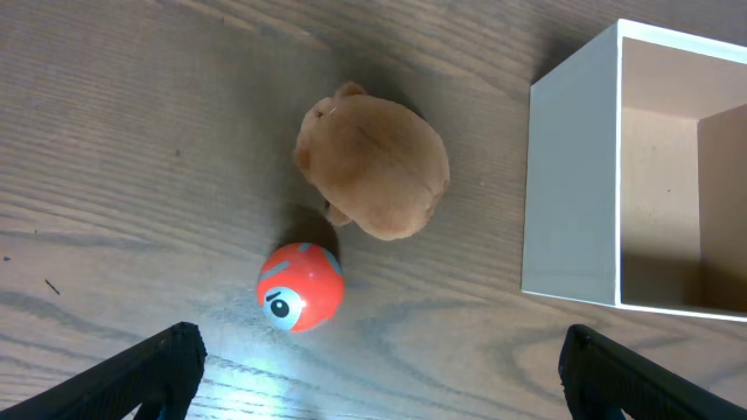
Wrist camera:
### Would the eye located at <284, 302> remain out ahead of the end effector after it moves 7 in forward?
No

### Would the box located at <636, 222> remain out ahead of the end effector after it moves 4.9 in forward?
Yes

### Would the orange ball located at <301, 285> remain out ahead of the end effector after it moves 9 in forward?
No

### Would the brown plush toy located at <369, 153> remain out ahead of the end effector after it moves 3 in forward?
Yes

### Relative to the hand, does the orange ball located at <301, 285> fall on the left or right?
Easy: left.

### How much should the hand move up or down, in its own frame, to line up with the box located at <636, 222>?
The up/down offset of the box located at <636, 222> from the tool axis, in the gripper's own frame, is 4 in down.

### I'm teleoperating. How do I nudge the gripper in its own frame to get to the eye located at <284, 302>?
Using the gripper's own axes, the move from the fingertips to the eye located at <284, 302> is 2 in to the left, 3 in down and 4 in forward.

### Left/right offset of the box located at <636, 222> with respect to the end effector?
9 in to the right, approximately.

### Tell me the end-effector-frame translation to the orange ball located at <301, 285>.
Move the gripper 2 in to the left, 3 in down and 5 in forward.

